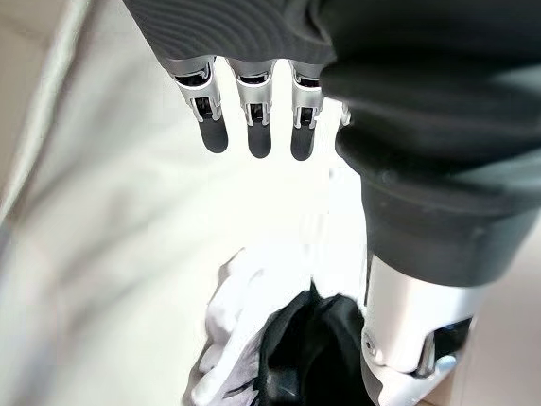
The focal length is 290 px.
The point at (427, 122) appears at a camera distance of 53mm.
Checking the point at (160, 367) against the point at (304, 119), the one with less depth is the point at (304, 119).
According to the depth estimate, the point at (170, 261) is 352mm from the camera.
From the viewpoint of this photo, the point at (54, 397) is 315mm away.
